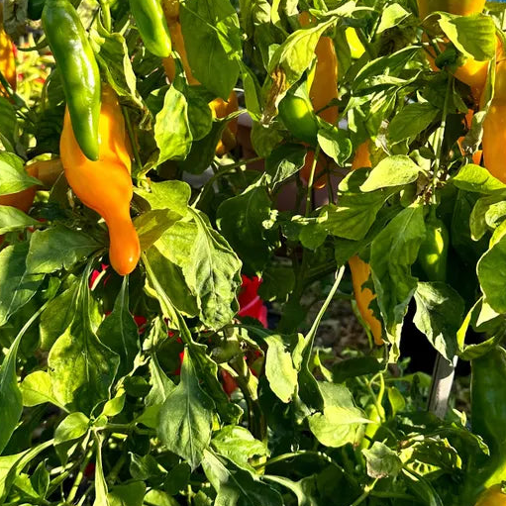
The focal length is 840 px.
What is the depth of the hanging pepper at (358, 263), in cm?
79.1
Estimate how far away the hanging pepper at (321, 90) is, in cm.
79.8
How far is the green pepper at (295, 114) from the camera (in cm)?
67.6
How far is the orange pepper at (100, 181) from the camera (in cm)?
65.6
